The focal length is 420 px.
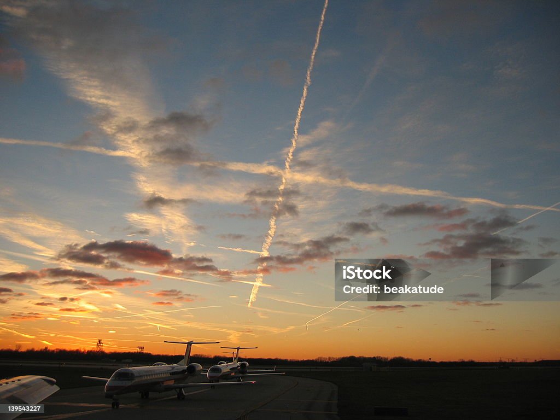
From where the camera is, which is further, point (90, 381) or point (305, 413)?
point (90, 381)

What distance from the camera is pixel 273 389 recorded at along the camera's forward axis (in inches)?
2411

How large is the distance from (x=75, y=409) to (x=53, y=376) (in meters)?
49.7

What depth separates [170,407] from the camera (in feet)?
127

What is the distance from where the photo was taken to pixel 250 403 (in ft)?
137

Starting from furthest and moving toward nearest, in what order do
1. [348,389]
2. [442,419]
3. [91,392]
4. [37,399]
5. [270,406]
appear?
[348,389]
[91,392]
[270,406]
[442,419]
[37,399]

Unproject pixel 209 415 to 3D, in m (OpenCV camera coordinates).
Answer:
(-5.55, 16.08, 32.94)

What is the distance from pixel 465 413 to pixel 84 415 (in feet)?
101

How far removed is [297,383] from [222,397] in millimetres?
29180

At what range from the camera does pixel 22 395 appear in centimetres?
770

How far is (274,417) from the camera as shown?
3184cm

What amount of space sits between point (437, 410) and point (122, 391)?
28407mm

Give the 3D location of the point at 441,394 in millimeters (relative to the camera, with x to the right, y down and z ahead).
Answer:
(21970, 25019, 57188)

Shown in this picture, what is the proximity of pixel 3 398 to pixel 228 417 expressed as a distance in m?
27.1

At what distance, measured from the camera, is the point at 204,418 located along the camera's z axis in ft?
103

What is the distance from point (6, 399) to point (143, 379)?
36.6 m

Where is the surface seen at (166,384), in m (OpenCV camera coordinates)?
(-12.06, 18.56, 44.69)

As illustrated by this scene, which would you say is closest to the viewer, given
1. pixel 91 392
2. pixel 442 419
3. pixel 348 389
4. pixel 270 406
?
pixel 442 419

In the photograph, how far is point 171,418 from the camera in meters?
31.2

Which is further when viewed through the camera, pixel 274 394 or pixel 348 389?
pixel 348 389

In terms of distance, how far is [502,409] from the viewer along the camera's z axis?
3822 centimetres

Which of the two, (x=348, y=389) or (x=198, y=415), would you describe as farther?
(x=348, y=389)

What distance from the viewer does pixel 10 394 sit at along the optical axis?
7.62 meters
